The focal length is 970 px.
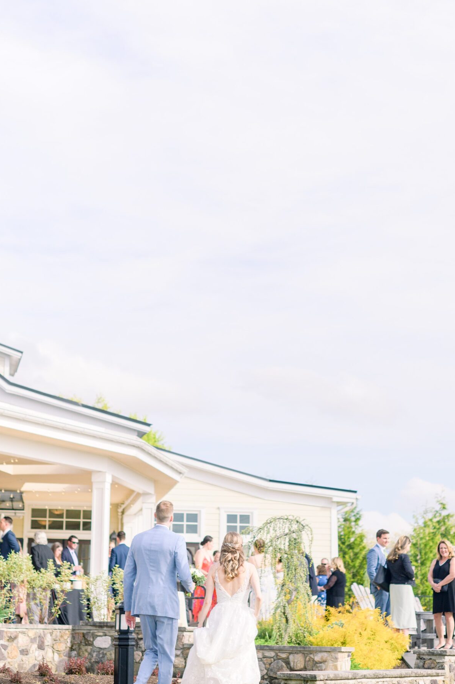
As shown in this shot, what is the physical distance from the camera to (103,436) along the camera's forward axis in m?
17.5

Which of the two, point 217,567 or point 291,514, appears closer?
point 217,567

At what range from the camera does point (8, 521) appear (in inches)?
622

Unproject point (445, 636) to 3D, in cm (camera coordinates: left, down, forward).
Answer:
(-316, 428, 1444)

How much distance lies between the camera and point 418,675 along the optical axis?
11223 millimetres

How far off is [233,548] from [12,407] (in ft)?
22.6

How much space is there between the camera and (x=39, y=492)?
77.8ft

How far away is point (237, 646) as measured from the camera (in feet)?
28.9

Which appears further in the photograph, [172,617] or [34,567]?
[34,567]

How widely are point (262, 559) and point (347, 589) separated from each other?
52.3 ft

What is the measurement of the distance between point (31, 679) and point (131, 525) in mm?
14849

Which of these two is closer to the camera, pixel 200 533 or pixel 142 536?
pixel 142 536

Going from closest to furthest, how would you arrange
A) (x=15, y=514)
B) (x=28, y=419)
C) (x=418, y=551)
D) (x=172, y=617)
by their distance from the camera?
(x=172, y=617) → (x=28, y=419) → (x=15, y=514) → (x=418, y=551)

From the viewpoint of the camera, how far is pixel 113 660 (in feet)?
41.8

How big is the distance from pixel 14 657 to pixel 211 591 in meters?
3.28

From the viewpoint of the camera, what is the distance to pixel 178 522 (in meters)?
27.4

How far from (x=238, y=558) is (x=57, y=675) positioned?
4.22 metres

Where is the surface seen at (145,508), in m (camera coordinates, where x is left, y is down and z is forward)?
(1.92, 3.88, 22.85)

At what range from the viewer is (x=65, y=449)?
58.0 ft

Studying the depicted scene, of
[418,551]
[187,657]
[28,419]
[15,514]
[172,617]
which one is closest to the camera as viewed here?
[172,617]

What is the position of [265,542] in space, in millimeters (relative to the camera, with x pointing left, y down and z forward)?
(-530, 2823, 13914)

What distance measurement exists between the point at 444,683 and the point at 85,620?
5.41m

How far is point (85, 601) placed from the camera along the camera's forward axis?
14.4m
